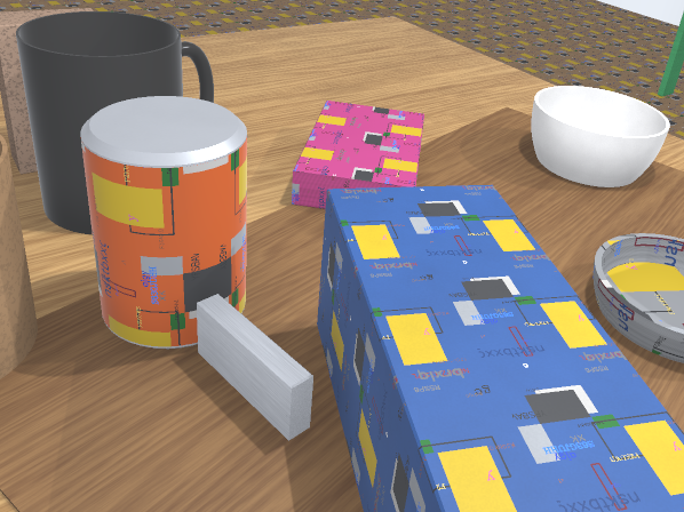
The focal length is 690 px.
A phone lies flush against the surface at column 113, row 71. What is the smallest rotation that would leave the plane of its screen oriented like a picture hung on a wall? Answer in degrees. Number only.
0
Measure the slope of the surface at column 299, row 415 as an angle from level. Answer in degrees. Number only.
90
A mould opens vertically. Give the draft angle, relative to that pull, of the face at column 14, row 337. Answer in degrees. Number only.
1
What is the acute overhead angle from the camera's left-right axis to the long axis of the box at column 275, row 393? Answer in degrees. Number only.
48
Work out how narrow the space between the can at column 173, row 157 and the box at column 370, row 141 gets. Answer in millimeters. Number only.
94
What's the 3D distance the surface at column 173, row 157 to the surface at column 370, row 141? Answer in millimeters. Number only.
245
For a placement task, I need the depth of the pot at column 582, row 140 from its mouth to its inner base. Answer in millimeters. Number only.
48
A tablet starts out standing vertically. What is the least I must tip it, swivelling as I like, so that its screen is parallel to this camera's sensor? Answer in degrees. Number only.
34
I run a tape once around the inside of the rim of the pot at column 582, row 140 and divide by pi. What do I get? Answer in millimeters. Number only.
108
